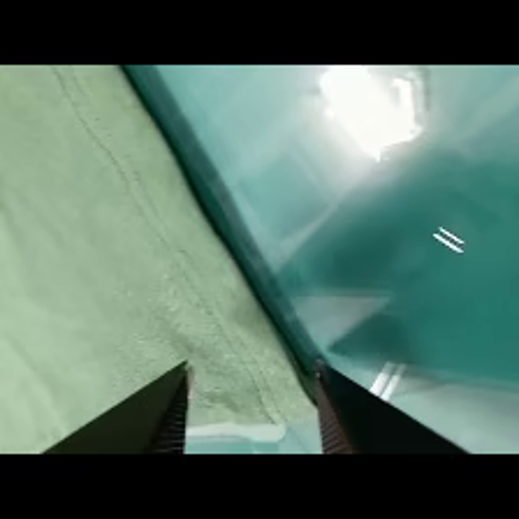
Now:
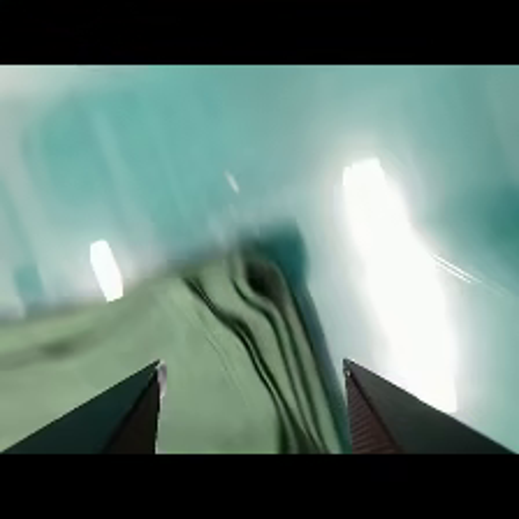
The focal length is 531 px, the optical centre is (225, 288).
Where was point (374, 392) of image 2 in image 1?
on the gripper
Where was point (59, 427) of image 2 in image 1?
on the gripper
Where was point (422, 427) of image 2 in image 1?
on the gripper
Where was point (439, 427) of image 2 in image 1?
on the gripper
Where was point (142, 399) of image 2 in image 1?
on the gripper
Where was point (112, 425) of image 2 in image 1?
on the gripper
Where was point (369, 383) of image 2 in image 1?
on the gripper
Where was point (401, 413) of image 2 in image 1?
on the gripper
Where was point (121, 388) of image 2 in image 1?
on the gripper
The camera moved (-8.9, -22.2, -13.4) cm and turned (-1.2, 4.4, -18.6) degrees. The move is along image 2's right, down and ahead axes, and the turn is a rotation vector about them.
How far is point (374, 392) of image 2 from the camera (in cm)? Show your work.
Same point in image 1: it moves with the camera, so can't triangulate
Depth ≈ 16.2 cm
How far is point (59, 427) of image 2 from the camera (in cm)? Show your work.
Same point in image 1: it moves with the camera, so can't triangulate
Depth ≈ 14.1 cm
